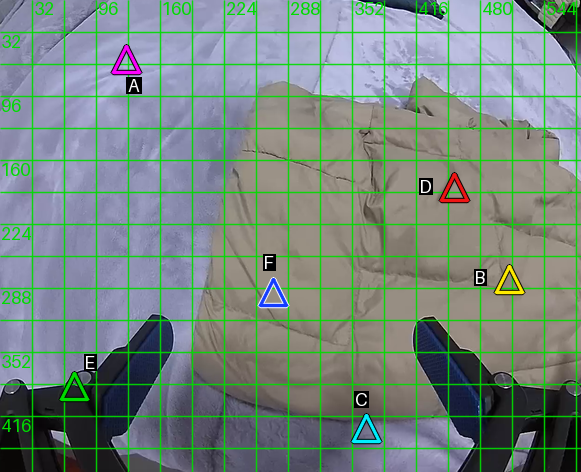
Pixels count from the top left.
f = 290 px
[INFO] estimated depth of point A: 31.9 cm
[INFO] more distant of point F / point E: Point F
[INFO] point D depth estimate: 20.3 cm
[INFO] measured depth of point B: 18.2 cm
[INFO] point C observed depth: 19.5 cm
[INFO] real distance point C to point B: 16.9 cm
